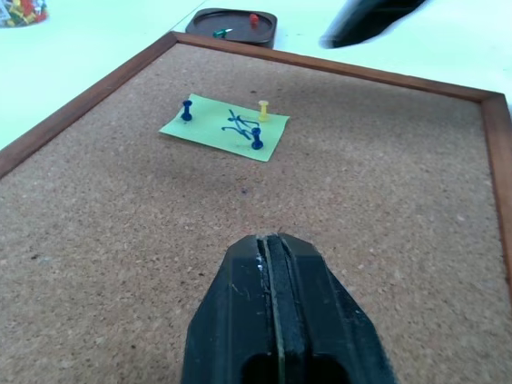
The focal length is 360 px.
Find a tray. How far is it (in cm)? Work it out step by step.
Pixel: (231, 23)
Opposite edges: (193, 17), (275, 31)
Size in pixels = √((275 - 193)² + (31 - 17)²) = 83 px
True size ≈ 9.0 cm
Distance = focal length × true size / size in pixels = 360 × 9.0 / 83 = 39.0 cm
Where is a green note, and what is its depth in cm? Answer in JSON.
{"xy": [224, 126], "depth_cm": 23.8}
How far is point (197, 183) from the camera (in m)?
0.200
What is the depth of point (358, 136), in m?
0.235
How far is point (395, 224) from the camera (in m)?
0.183
